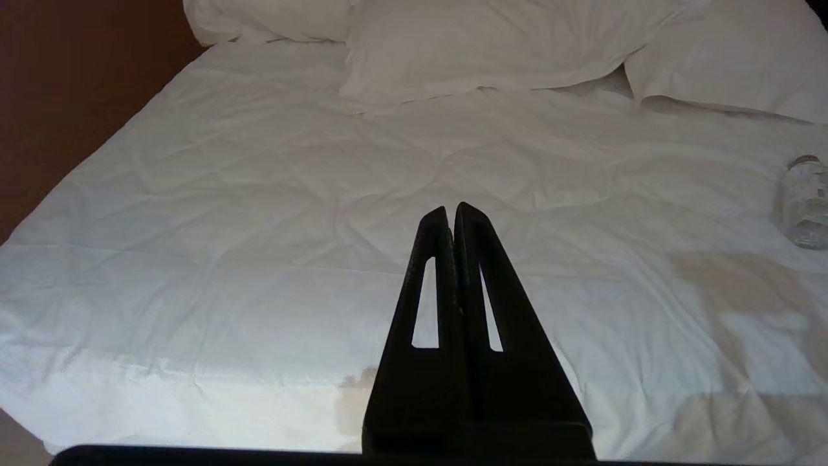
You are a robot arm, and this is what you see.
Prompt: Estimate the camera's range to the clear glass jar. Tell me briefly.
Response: About 614 millimetres.

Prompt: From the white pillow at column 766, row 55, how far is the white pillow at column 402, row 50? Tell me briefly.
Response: Best guess: 707 millimetres.

